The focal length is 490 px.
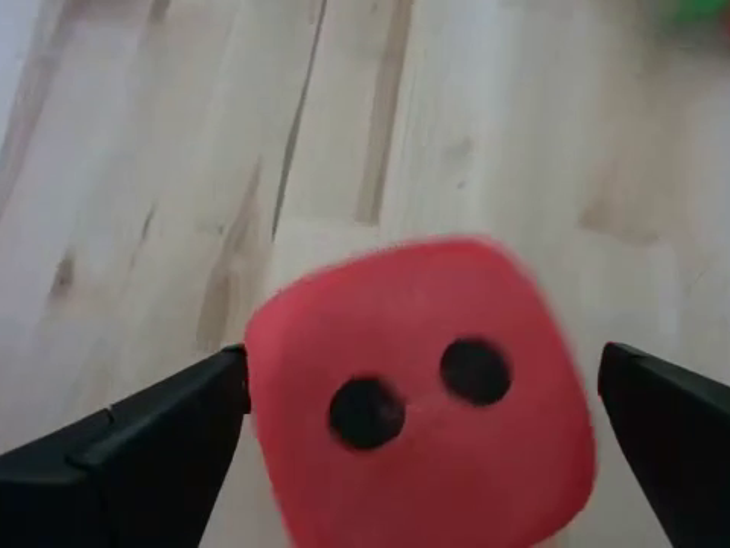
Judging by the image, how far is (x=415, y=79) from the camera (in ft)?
0.788

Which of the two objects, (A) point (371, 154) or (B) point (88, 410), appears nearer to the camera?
(B) point (88, 410)

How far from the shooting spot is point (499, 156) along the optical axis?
22.7 centimetres

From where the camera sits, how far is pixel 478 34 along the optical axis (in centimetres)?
24.9

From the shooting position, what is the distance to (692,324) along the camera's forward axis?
0.200 metres

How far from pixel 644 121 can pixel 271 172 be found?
18.0cm

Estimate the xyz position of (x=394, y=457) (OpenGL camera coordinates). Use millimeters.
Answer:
(6, -37, -98)

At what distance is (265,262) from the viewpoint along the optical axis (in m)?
0.211

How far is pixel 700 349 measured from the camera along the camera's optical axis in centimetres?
19.7

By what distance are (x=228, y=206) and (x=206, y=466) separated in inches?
5.90

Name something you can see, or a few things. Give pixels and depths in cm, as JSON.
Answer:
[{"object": "red die", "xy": [422, 411], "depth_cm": 10.0}]

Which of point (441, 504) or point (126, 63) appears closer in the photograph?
point (441, 504)

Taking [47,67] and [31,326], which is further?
[47,67]

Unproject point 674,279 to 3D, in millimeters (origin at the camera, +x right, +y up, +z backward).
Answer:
(134, -2, -207)

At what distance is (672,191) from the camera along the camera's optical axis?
0.724 feet

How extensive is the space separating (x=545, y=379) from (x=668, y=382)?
0.97 inches

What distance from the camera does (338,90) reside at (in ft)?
0.782

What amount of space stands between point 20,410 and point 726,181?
0.318 metres
